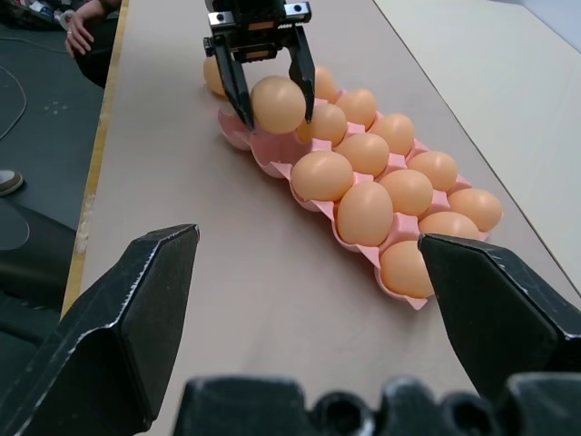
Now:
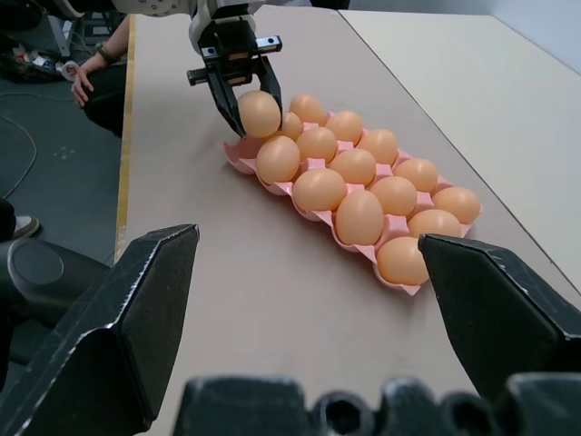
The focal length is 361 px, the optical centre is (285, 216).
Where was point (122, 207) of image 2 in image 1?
[93, 174]
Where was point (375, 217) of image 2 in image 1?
[383, 214]
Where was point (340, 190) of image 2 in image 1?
[346, 179]
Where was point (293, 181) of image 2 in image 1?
[293, 163]
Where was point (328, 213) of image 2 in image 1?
[329, 204]
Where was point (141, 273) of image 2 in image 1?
on the gripper
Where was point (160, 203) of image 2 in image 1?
[138, 174]
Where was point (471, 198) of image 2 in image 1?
[492, 203]
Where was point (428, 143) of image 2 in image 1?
[445, 135]
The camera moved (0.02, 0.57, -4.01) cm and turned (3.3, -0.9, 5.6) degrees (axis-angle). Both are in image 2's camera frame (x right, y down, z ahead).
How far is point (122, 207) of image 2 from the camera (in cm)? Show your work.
Match in image 1: (93, 174)
Lens distortion: small
With the camera's turn undone = (93, 174) rotated by (-3.3, 0.9, -5.6) degrees = (99, 214)
Disparity in x = 99 − 122 = -23 px
Pixels from centre = 99 − 285 = -186 px
Depth = (focal length × move right − pixels from centre × move ahead) / disparity = (361 × 0.02 − (-186) × (-4.01)) / (-23) = (7.22 − 745.86) / (-23) = -738.64 / (-23) = 32.1 cm
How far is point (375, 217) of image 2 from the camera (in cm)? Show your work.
Match in image 1: (383, 214)
Lens distortion: small
With the camera's turn undone = (383, 214) rotated by (-3.3, 0.9, -5.6) degrees = (390, 225)
Disparity in x = 390 − 375 = 15 px
Pixels from centre = 390 − 285 = 105 px
Depth = (focal length × move right − pixels from centre × move ahead) / disparity = (361 × 0.02 − 105 × (-4.01)) / 15 = (7.22 − (-421.05)) / 15 = 428.27 / 15 = 28.6 cm
